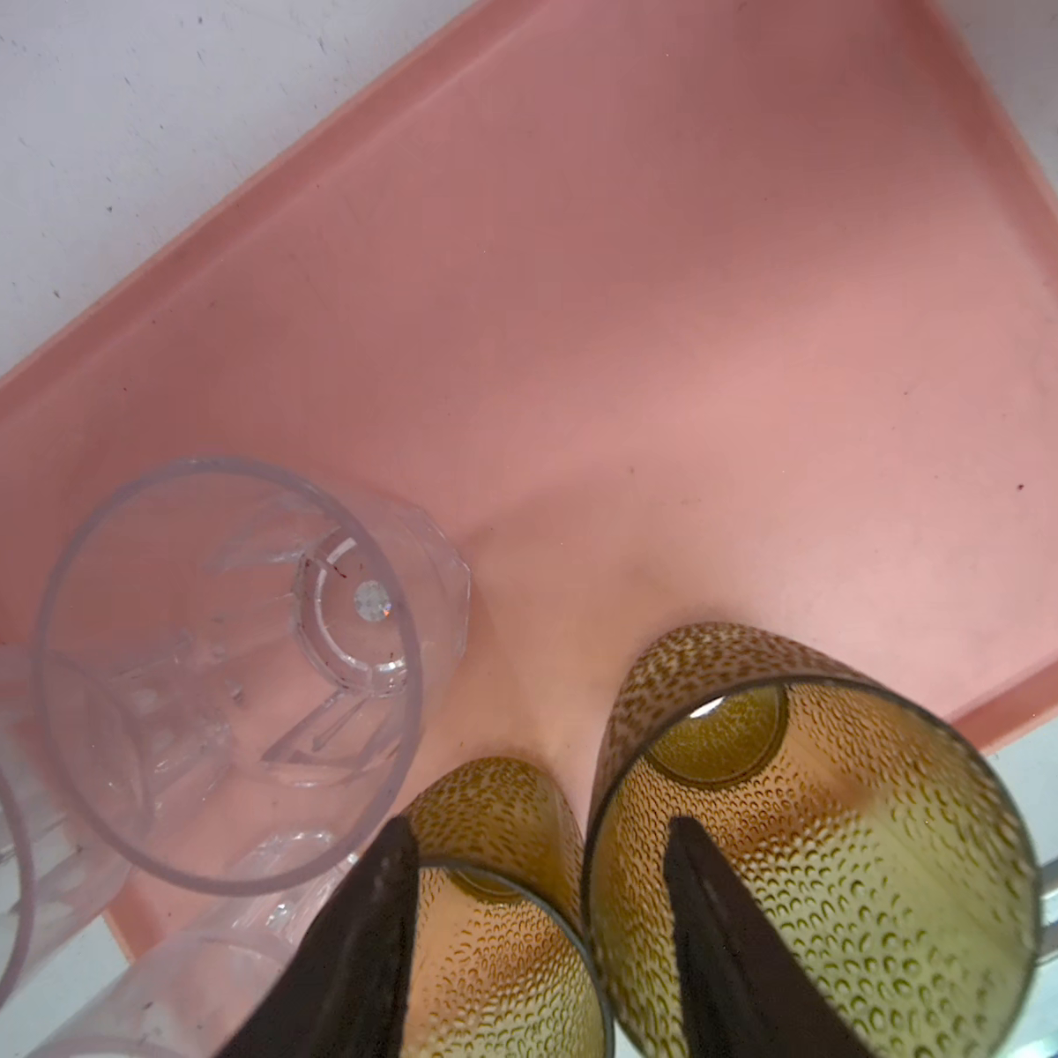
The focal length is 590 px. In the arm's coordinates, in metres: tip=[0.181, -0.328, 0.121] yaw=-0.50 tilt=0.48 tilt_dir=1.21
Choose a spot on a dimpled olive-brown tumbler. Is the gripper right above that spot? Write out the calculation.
Dimpled olive-brown tumbler: pixel (502, 835)
Spot straight below the gripper: (561, 681)
Offset right in the image ≈ -0.011 m
Offset up in the image ≈ -0.019 m
Image right, in the arm's axes = (cos(yaw), sin(yaw)) = (cos(-0.50), sin(-0.50)) = (0.878, -0.479)
Image up, in the arm's axes = (-sin(yaw), cos(yaw)) = (0.479, 0.878)
Move = offset right * image right + offset up * image up = -0.011 * (0.878, -0.479) + (-0.019) * (0.479, 0.878) = (-0.019, -0.011) m
New position = tip + move = (0.181, -0.328) + (-0.019, -0.011) = (0.162, -0.339) m
Distance to move = sqrt((-0.019)^2 + (-0.011)^2) = 0.022 m
Lined up (within 0.02 m)? 0.022 >= 0.02, so no
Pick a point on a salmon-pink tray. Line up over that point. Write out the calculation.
Salmon-pink tray: pixel (667, 284)
Spot straight below the gripper: (561, 681)
Offset right in the image ≈ 0.035 m
Offset up in the image ≈ 0.123 m
Image right, in the arm's axes = (cos(yaw), sin(yaw)) = (cos(-0.50), sin(-0.50)) = (0.878, -0.479)
Image up, in the arm's axes = (-sin(yaw), cos(yaw)) = (0.479, 0.878)
Move = offset right * image right + offset up * image up = 0.035 * (0.878, -0.479) + 0.123 * (0.479, 0.878) = (0.090, 0.091) m
New position = tip + move = (0.181, -0.328) + (0.090, 0.091) = (0.271, -0.237) m
Distance to move = sqrt(0.090^2 + 0.091^2) = 0.128 m
Already lined up (within 0.02 m)? 0.128 >= 0.02, so no
